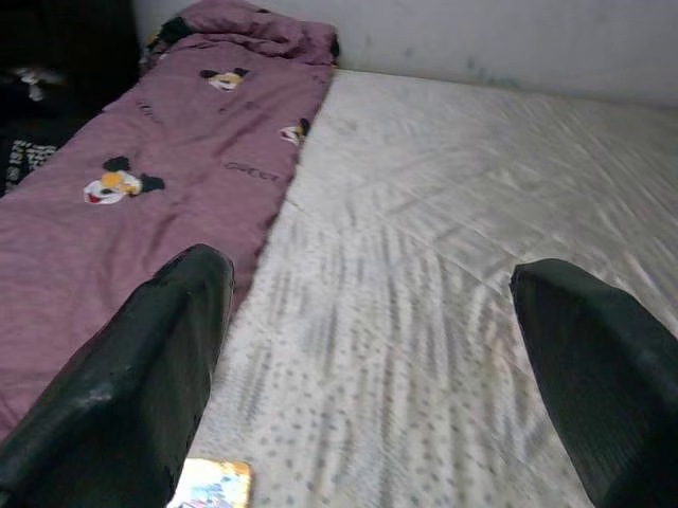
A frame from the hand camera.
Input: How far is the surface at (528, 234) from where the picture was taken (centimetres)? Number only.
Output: 70.3
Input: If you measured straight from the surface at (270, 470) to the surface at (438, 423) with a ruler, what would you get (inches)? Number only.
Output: 6.8
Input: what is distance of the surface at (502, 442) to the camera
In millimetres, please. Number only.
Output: 429
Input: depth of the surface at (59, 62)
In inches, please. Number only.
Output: 38.0
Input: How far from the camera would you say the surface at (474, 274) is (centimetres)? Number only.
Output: 61.6
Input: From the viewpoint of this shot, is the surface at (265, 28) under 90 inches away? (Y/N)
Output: Y
